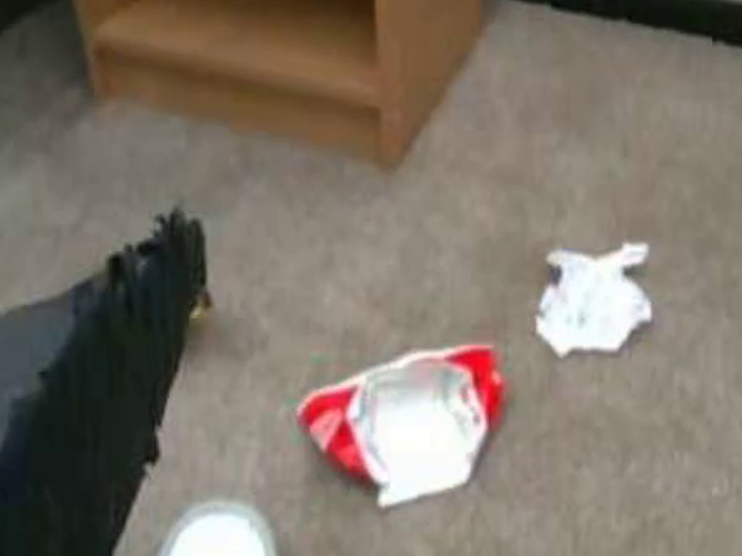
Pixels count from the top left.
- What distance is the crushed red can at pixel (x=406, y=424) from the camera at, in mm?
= 607
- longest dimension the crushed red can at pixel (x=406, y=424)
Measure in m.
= 0.135
